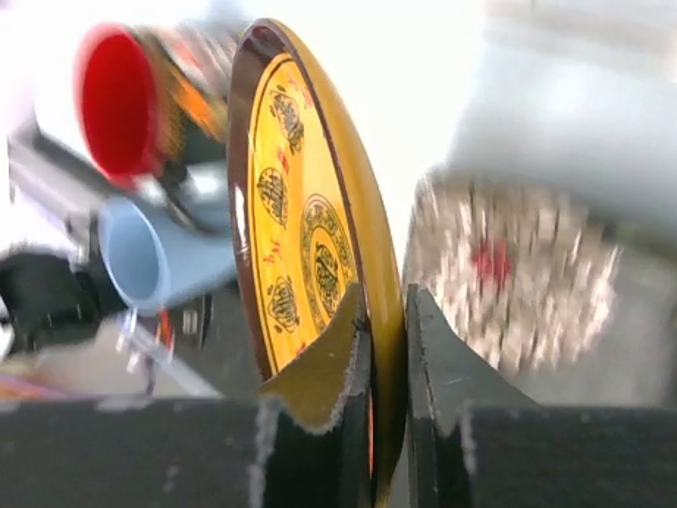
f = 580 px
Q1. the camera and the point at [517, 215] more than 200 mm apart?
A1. Yes.

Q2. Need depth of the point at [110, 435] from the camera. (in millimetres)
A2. It's about 34 mm away.

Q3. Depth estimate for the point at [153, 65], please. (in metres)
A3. It's roughly 0.35 m from the lens.

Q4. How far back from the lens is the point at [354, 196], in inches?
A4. Maybe 4 in.

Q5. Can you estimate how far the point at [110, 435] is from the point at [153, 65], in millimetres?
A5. approx 349 mm

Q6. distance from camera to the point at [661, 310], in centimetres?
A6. It's roughly 28 cm from the lens.

